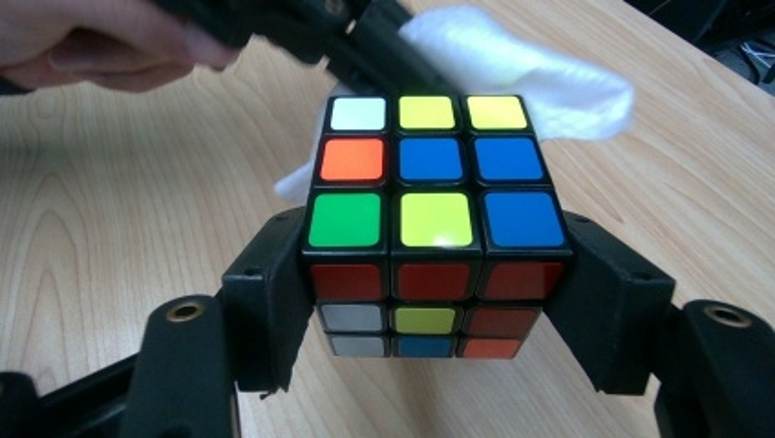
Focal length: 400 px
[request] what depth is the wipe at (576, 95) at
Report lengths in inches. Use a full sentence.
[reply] Relative to the camera, the wipe at (576, 95) sits at a depth of 4.4 inches.
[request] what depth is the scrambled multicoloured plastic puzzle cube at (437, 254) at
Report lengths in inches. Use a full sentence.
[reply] Relative to the camera, the scrambled multicoloured plastic puzzle cube at (437, 254) sits at a depth of 2.8 inches.
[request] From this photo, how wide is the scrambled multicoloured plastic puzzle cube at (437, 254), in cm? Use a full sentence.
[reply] Edge to edge, the scrambled multicoloured plastic puzzle cube at (437, 254) spans 4.8 centimeters.
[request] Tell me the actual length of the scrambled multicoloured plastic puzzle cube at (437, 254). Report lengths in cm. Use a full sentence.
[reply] At its longest, the scrambled multicoloured plastic puzzle cube at (437, 254) measures roughly 6.7 centimeters.
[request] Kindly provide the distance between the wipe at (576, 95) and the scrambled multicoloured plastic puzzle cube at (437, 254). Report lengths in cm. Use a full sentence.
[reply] The segment joining the wipe at (576, 95) and the scrambled multicoloured plastic puzzle cube at (437, 254) has a length of 7.3 centimeters.
